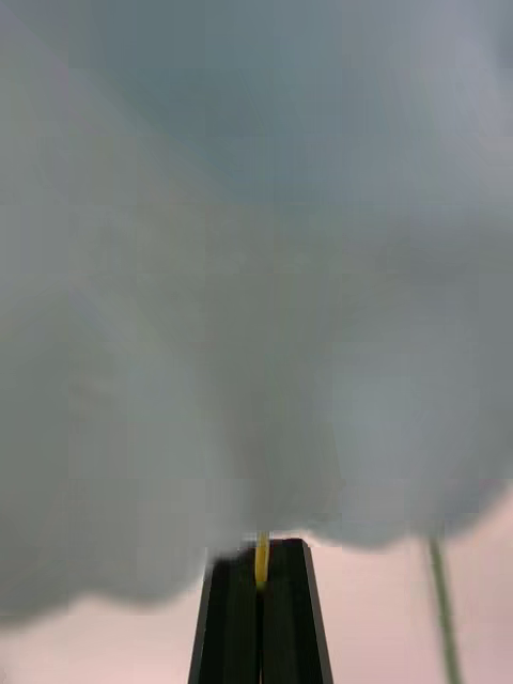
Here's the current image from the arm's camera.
<question>the depth at the point at (492, 550) in cm?</question>
<answer>25.7</answer>
<question>Any idea how far the point at (483, 561) is from the point at (492, 638) in cm?</question>
<answer>4.1</answer>
<question>The point at (492, 550) to the point at (461, 663), how far in cm?</question>
<answer>6.8</answer>
<question>Tell me how far into the scene the point at (492, 638) sits, measured from the camera. In cm, please.</question>
<answer>24.6</answer>
<question>I need to know if the point at (461, 594) is closer than 13cm to the camera. Write 1 for yes and 0 for no.</question>
<answer>0</answer>
<question>So how far away from us is the point at (345, 644) in this picture in cm?</question>
<answer>28.3</answer>
